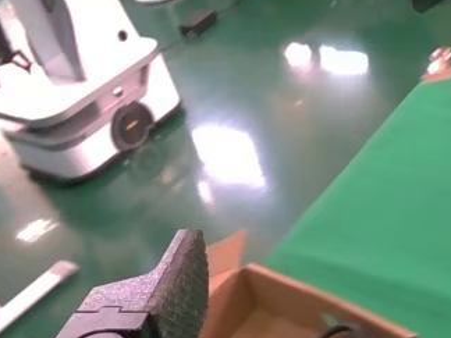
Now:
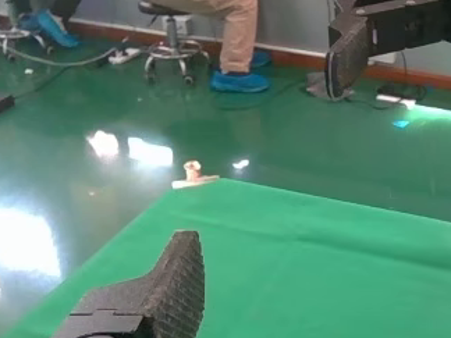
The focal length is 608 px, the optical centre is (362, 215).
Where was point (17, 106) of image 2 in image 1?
[219, 22]
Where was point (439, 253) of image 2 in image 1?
out of view
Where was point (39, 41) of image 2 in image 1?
out of view
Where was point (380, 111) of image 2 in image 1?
out of view
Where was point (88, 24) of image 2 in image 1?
out of view
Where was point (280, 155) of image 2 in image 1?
out of view
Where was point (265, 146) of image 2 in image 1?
out of view
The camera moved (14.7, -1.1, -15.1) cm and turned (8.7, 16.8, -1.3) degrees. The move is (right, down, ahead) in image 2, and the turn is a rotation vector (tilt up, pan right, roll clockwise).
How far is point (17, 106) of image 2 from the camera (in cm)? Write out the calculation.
In image 1: (219, 22)
Lens distortion: small
With the camera's turn undone = (219, 22) rotated by (-8.7, -16.8, 1.3) degrees = (24, 98)
Disparity in y = 98 − 106 = -8 px, too small to triangulate
Depth ≈ 309.9 cm
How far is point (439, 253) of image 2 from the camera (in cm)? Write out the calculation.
In image 1: out of view, so can't triangulate
Depth ≈ 84.7 cm
